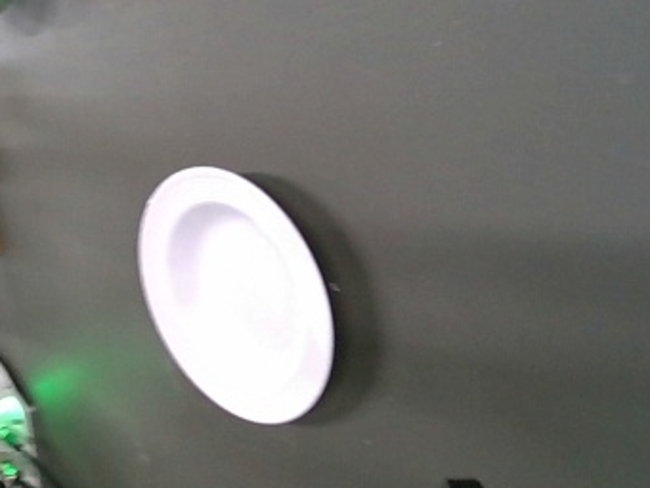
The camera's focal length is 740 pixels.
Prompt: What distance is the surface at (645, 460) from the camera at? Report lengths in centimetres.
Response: roughly 44.8 centimetres

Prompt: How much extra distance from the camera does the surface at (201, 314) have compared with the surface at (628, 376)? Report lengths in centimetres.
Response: roughly 21.9 centimetres

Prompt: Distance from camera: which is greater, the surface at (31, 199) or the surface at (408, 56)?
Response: the surface at (31, 199)

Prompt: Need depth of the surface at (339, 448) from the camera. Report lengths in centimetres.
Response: roughly 61.9 centimetres

